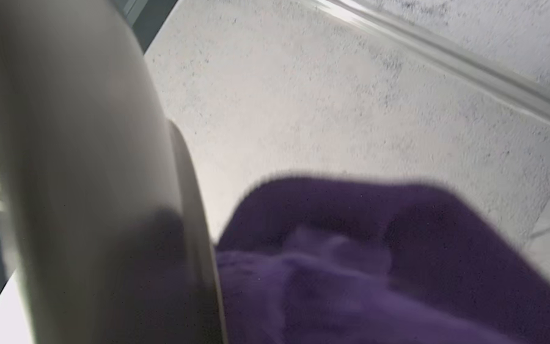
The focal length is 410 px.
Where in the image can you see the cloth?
(423,341)

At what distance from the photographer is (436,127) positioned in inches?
28.93

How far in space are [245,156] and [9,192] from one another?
2.145 ft

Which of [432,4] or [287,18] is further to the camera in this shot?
[287,18]

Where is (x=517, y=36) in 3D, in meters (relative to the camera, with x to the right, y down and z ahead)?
(0.315, -0.171, 0.665)

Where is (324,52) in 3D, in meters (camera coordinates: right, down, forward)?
(0.072, -0.189, 0.749)

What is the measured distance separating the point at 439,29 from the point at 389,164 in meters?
0.204

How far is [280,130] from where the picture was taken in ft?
2.377

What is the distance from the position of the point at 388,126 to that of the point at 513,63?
0.181m

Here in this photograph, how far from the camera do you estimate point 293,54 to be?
74.7cm

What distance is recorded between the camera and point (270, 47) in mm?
747

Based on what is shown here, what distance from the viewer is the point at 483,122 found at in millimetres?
738

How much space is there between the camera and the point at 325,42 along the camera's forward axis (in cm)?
75.2

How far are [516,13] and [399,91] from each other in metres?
0.170

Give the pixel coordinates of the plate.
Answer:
[104,277]

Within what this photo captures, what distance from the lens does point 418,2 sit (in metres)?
0.691

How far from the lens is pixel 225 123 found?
0.723 metres

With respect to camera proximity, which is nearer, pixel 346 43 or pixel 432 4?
pixel 432 4
